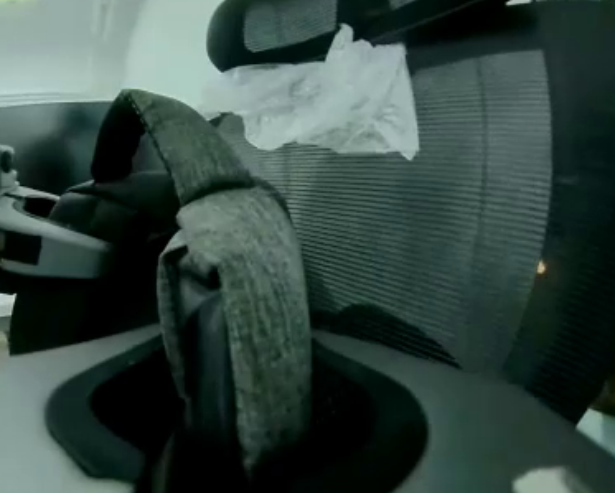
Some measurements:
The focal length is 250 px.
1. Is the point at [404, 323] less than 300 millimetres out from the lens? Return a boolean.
True
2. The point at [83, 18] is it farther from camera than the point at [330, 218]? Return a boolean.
True
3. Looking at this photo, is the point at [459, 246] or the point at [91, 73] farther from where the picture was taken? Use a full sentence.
Of the point at [459, 246] and the point at [91, 73], the more remote from the camera is the point at [91, 73].
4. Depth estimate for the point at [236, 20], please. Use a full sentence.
Relative to the camera, the point at [236, 20] sits at a depth of 235 millimetres.
